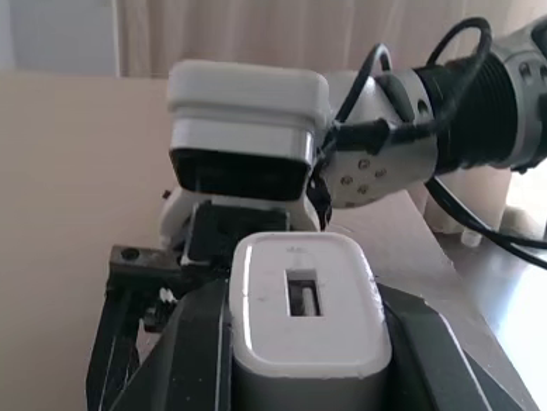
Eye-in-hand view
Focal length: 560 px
The point at [453, 155] appears at a camera distance of 292mm.
The point at [303, 375] appears at a camera distance of 70mm.
The point at [259, 190] appears at a camera distance of 200mm.
